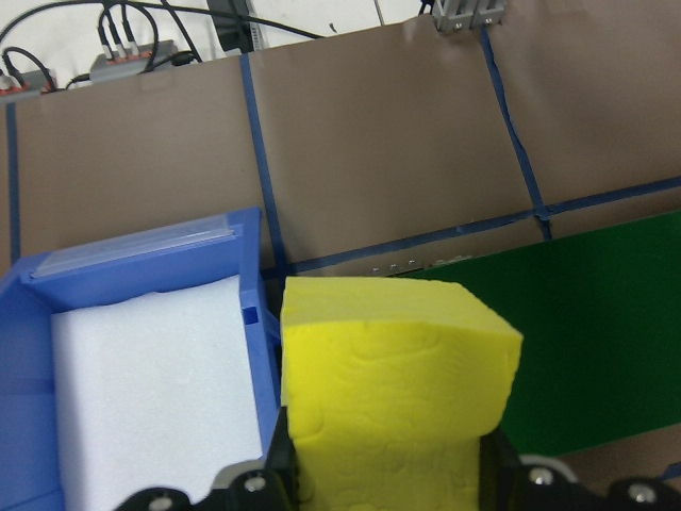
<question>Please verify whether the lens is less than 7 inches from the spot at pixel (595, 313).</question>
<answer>no</answer>
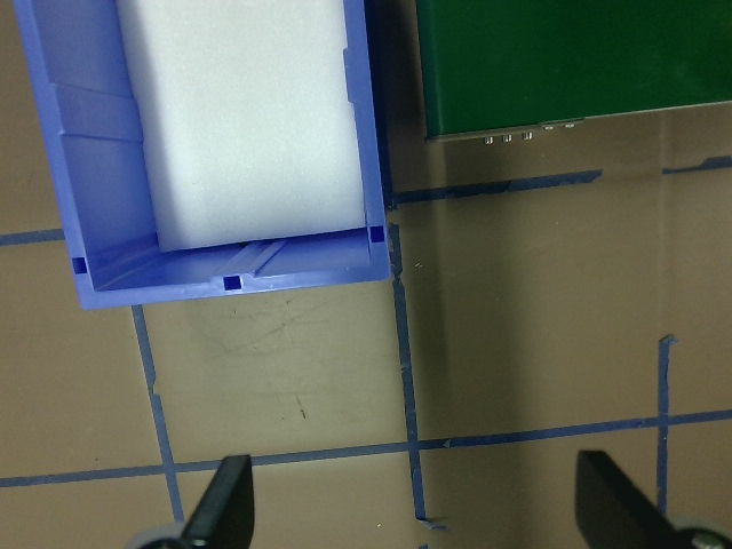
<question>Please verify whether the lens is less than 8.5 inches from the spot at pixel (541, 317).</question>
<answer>no</answer>
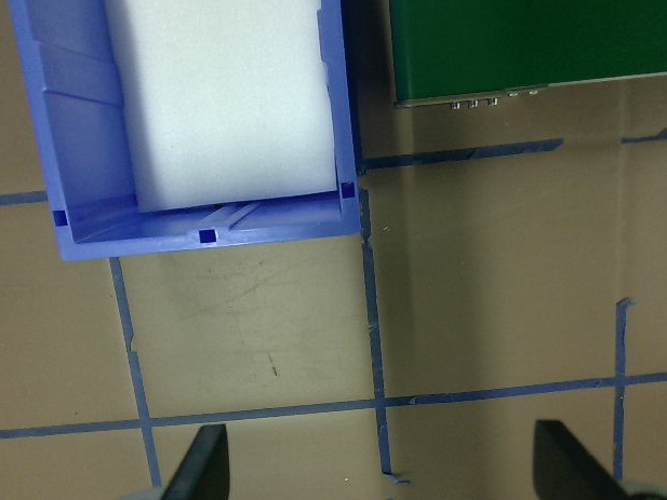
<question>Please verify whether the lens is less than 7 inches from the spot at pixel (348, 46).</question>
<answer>no</answer>
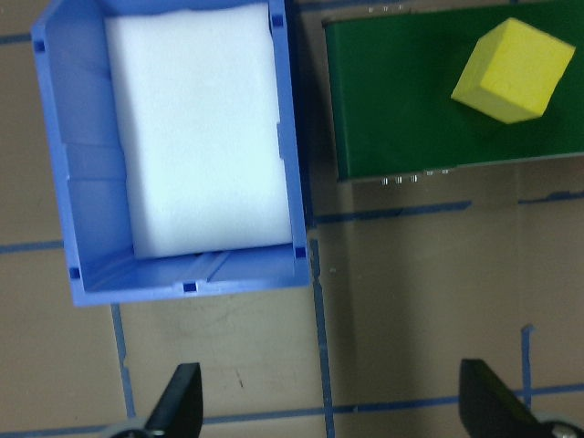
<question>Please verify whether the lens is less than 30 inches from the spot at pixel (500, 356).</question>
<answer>yes</answer>
